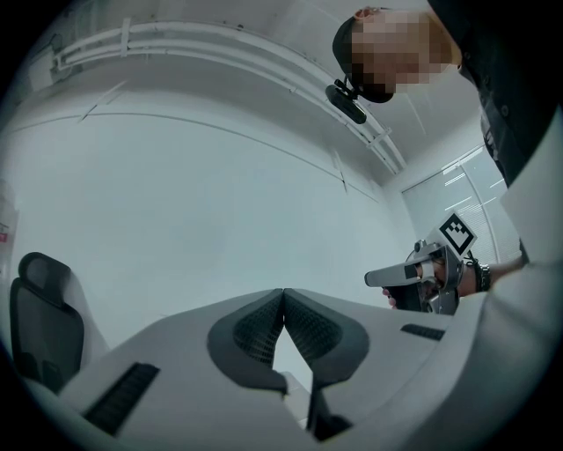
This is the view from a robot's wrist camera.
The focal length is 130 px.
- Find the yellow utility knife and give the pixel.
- I don't see the yellow utility knife anywhere in the frame.
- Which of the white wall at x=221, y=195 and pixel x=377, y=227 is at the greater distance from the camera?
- Pixel x=377, y=227.
